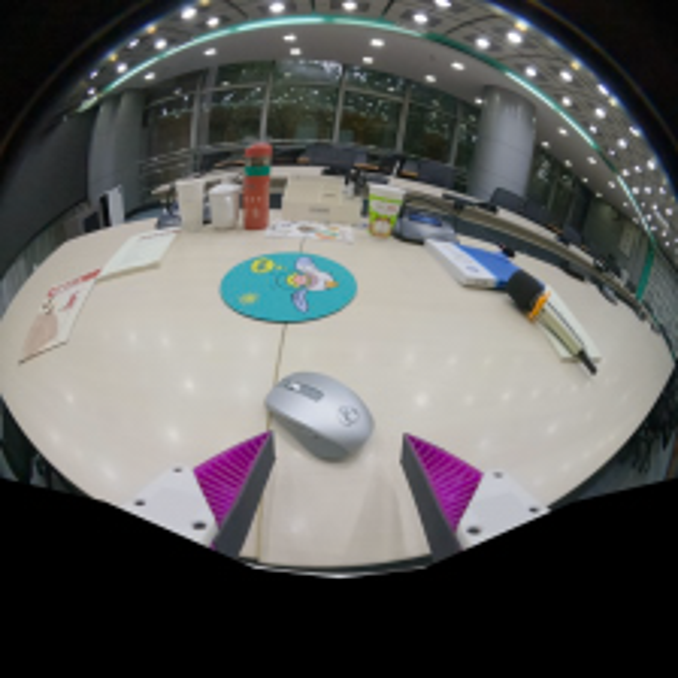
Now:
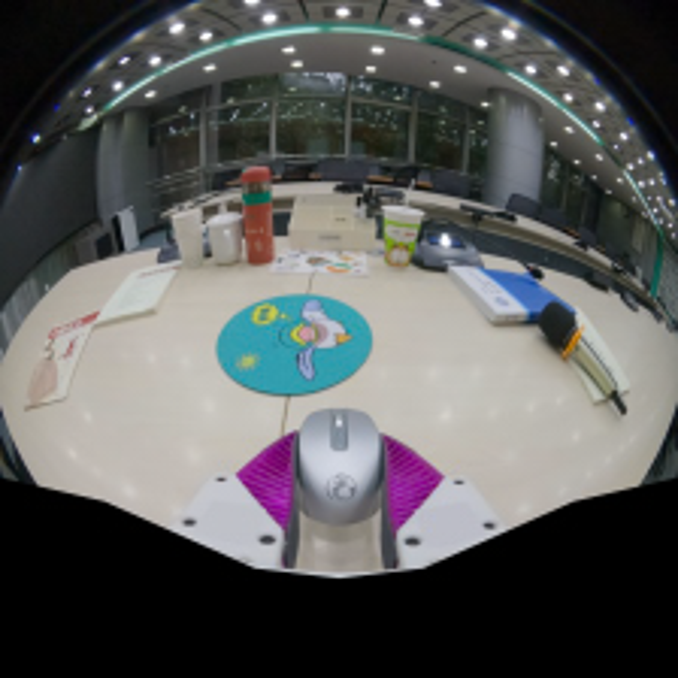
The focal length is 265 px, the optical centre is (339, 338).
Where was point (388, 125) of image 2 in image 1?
[379, 115]
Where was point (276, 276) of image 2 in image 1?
[271, 239]
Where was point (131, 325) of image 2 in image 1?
[135, 277]
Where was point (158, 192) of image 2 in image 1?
[145, 173]
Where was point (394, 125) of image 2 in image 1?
[385, 116]
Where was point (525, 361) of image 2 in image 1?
[492, 316]
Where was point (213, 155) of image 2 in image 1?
[203, 137]
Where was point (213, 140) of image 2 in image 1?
[204, 122]
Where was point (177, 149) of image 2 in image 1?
[167, 131]
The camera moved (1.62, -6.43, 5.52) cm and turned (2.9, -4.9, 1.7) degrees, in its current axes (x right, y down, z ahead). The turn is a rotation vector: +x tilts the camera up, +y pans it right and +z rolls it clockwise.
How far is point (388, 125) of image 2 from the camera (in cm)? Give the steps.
In image 1: (379, 115)
Lens distortion: too large to triangulate
Depth ~ 382.3 cm
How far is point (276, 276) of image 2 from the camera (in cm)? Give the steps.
In image 1: (271, 239)
Lens distortion: too large to triangulate
Depth ~ 52.1 cm
